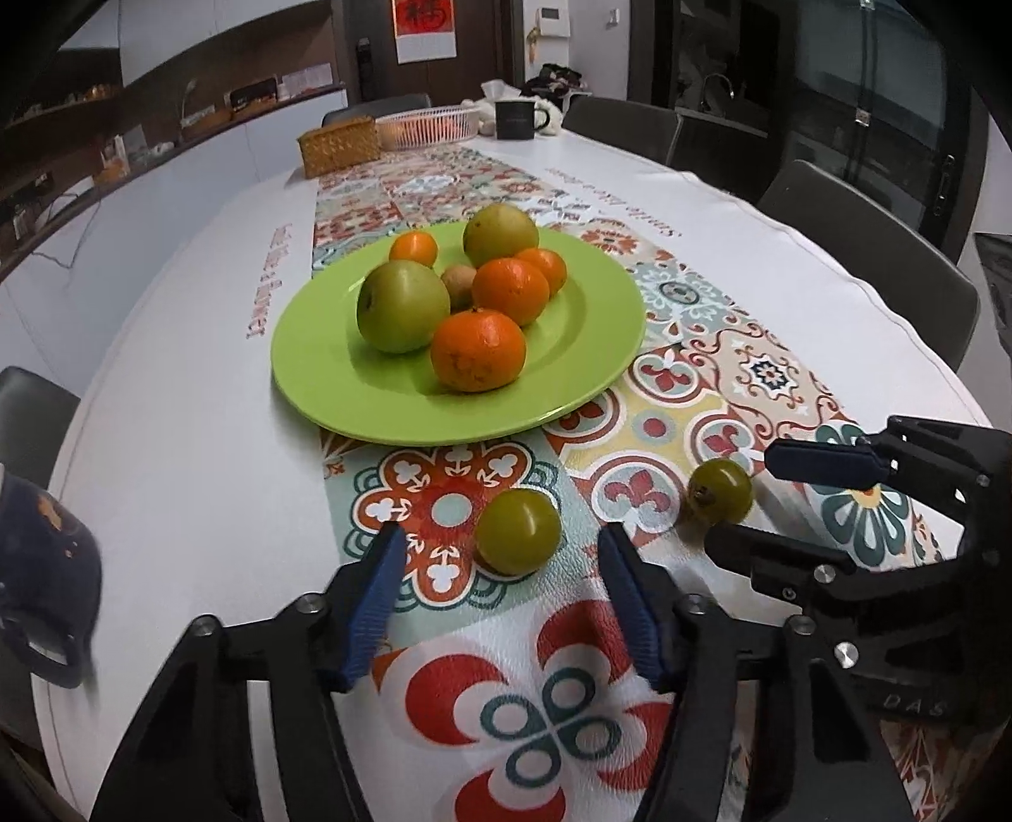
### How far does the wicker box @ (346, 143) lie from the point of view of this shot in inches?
approximately 21.8 in

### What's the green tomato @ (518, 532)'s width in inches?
approximately 1.1 in

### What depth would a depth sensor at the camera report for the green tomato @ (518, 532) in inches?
approximately 4.7 in

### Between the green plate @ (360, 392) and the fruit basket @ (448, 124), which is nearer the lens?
the green plate

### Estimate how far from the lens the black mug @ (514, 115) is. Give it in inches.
approximately 23.9 in

